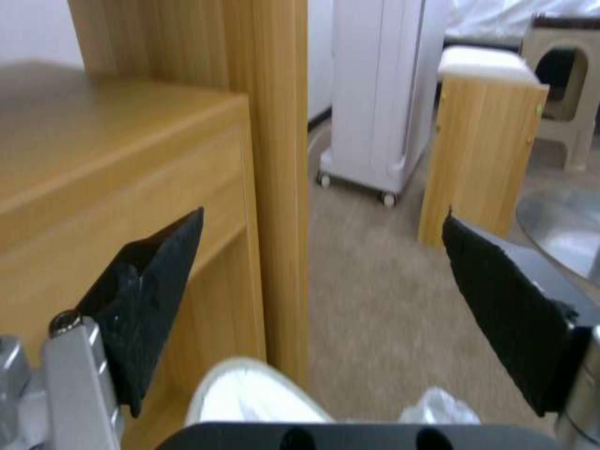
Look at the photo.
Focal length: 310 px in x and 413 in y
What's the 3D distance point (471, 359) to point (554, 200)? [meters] about 0.877 m
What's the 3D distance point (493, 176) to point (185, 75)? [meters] about 0.820 m
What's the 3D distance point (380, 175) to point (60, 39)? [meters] about 0.983 m
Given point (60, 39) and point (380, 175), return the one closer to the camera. point (60, 39)
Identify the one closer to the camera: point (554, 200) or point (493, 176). point (493, 176)
